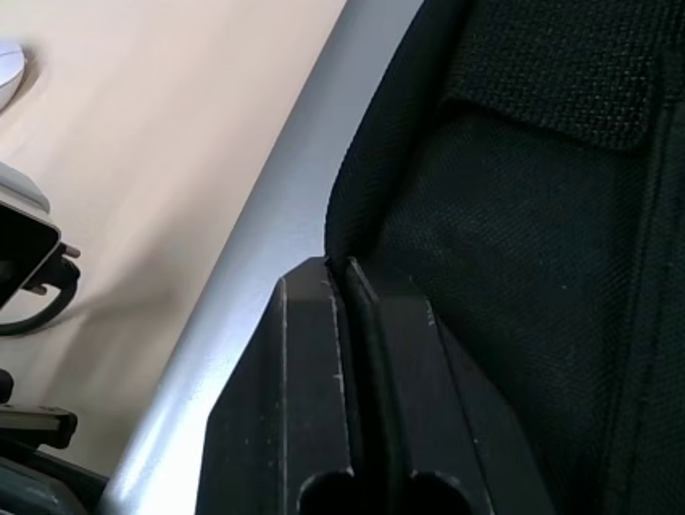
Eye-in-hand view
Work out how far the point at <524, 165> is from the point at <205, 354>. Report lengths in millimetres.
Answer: approx. 71mm
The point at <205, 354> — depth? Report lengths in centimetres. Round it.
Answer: approx. 13cm
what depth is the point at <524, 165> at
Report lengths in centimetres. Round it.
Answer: approx. 11cm
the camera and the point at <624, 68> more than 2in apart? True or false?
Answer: true
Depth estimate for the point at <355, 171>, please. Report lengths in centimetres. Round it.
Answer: approx. 11cm
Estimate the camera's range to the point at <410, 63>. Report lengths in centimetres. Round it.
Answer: approx. 12cm
